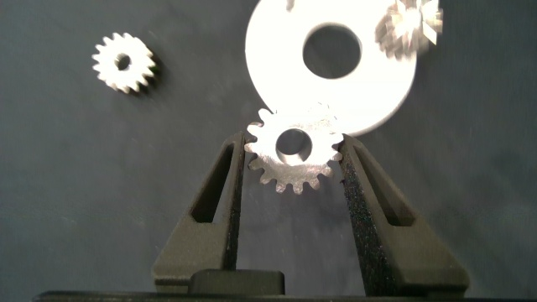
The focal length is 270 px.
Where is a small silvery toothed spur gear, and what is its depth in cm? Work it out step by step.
Pixel: (126, 64)
Edge pixels: (105, 81), (143, 43)
Apparent span = √((143 - 105)² + (81 - 43)²) = 54 px
Actual span ≈ 4.0 cm
Depth = focal length × actual span / apparent span = 270 × 4.0 / 54 = 20.0 cm
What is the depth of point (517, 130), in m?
0.228
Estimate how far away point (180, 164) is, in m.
0.225
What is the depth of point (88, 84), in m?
0.226
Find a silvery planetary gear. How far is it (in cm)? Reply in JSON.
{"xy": [409, 26], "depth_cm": 19.2}
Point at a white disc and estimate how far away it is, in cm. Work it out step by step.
Pixel: (364, 96)
Edge pixels: (248, 67), (414, 67)
Apparent span = 414 - 248 = 166 px
Actual span ≈ 13.5 cm
Depth = focal length × actual span / apparent span = 270 × 13.5 / 166 = 22.0 cm
